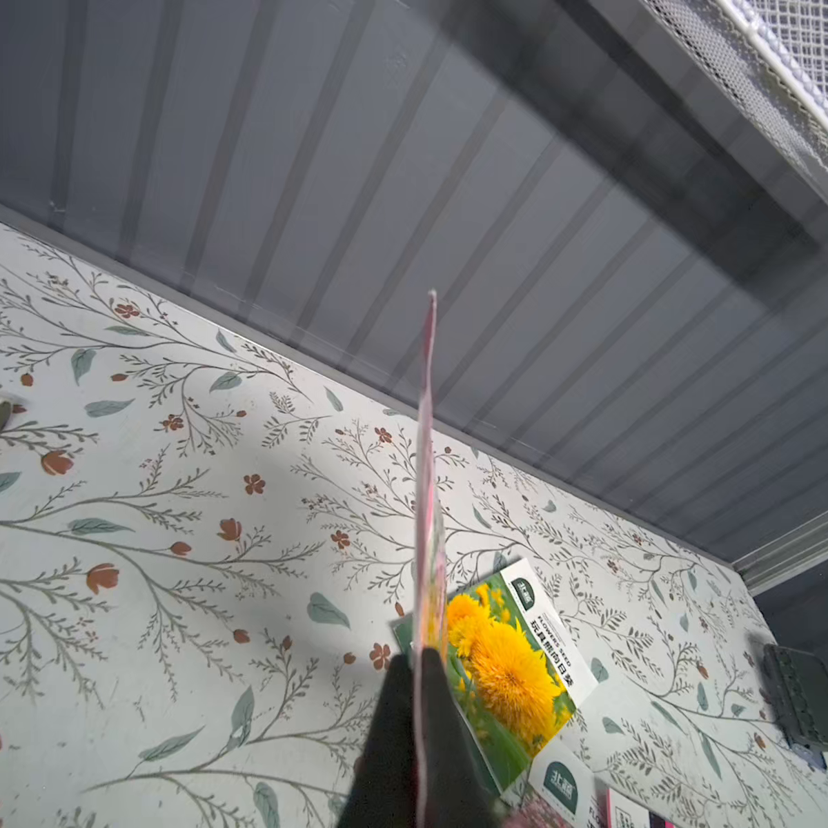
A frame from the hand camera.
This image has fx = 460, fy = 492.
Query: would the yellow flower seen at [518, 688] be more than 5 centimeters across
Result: yep
